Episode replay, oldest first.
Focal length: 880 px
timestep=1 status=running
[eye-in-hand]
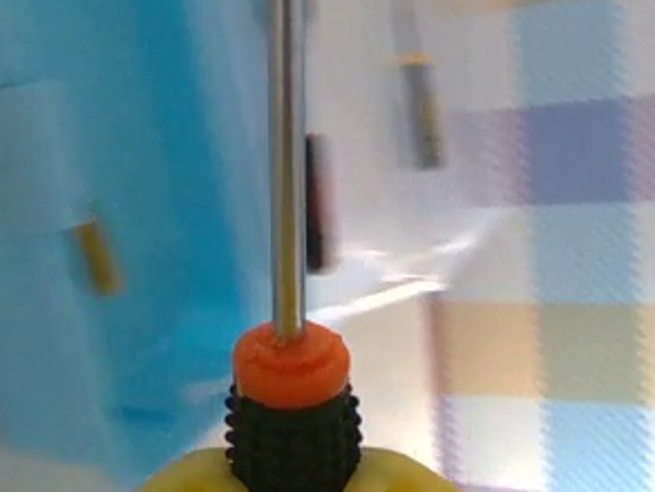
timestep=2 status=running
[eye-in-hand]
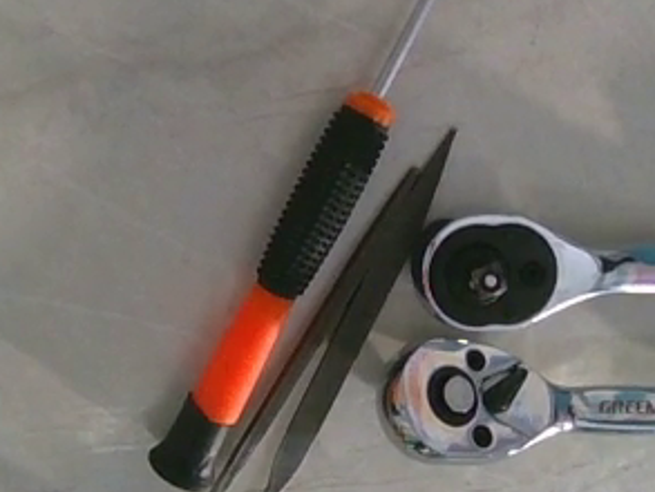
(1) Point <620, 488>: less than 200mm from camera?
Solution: No.
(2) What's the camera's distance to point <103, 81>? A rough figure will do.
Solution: 175mm.
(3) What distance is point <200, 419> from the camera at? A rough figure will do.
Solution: 195mm.
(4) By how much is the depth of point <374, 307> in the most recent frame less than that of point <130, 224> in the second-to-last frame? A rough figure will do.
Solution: 222mm.
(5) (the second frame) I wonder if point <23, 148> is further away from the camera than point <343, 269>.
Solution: No.
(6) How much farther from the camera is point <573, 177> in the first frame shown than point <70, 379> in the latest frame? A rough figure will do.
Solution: 574mm.
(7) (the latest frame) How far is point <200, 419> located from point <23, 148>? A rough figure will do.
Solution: 70mm.
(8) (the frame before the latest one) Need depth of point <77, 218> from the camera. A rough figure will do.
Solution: 285mm.
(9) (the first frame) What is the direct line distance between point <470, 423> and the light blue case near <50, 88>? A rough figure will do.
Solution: 653mm.
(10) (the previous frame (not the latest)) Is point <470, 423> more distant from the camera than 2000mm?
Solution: No.
